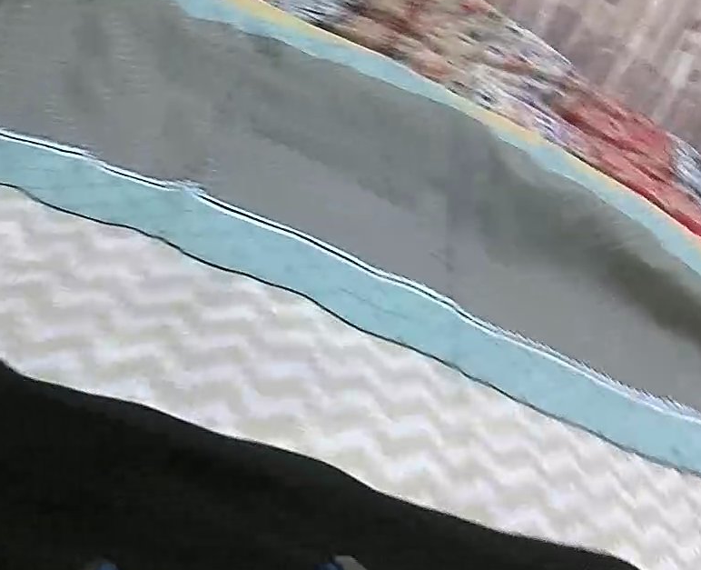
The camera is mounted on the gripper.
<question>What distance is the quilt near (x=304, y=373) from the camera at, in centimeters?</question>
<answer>40.0 cm</answer>
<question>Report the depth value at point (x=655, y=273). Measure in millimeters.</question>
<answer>688 mm</answer>
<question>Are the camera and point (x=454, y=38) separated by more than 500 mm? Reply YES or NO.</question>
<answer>YES</answer>
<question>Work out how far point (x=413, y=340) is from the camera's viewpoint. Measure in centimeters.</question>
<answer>48.8 cm</answer>
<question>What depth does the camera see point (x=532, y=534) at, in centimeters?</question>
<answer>36.9 cm</answer>
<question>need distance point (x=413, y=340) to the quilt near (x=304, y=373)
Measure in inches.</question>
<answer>4.5 in</answer>
